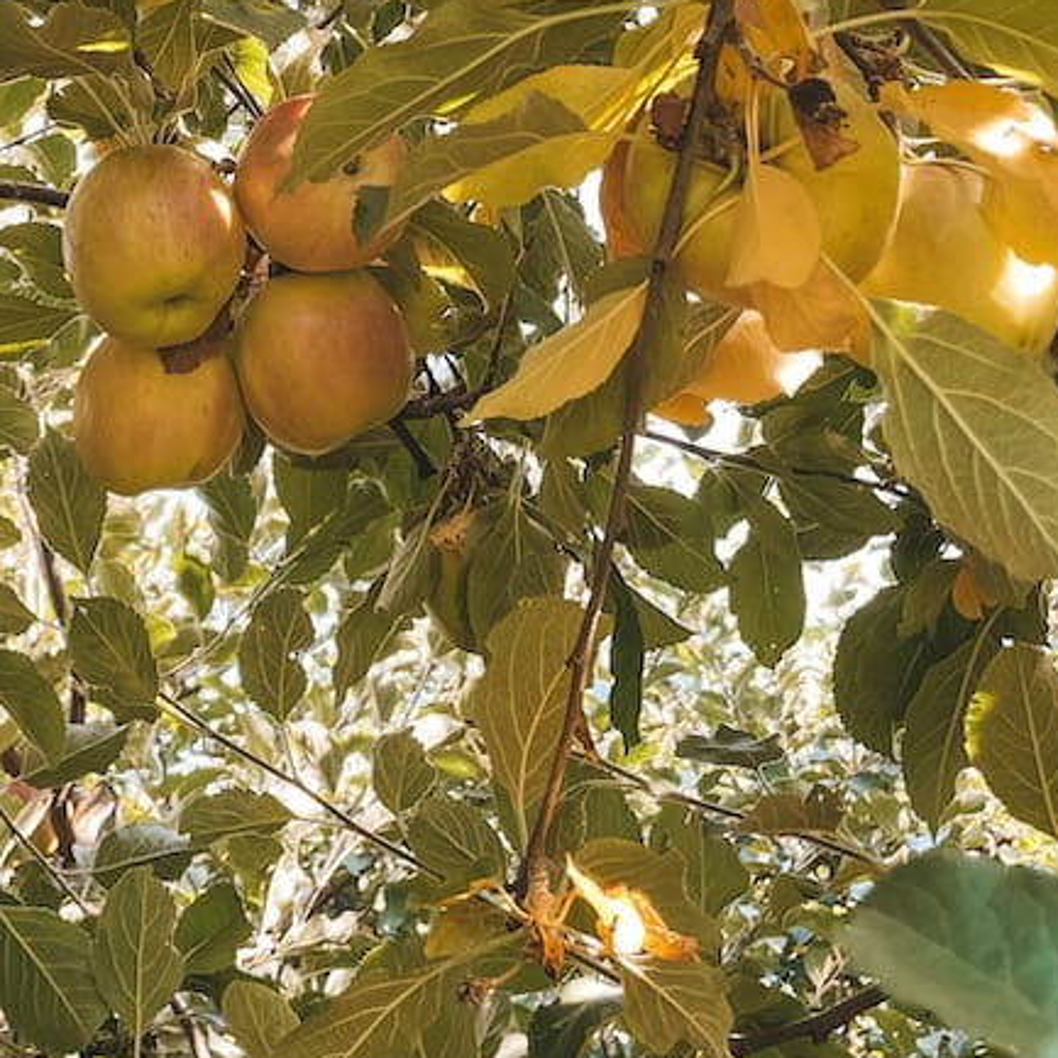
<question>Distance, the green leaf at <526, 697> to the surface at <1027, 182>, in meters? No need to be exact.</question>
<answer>Approx. 0.22 m</answer>
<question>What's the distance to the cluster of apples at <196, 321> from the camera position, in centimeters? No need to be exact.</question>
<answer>Approx. 105 cm</answer>
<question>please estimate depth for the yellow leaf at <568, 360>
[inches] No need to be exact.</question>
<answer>Approx. 32 in</answer>
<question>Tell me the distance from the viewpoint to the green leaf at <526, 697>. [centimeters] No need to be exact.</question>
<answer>Approx. 89 cm</answer>
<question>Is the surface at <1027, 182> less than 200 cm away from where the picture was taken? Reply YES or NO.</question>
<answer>YES</answer>
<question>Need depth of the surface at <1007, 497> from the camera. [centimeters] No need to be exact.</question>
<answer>Approx. 79 cm</answer>
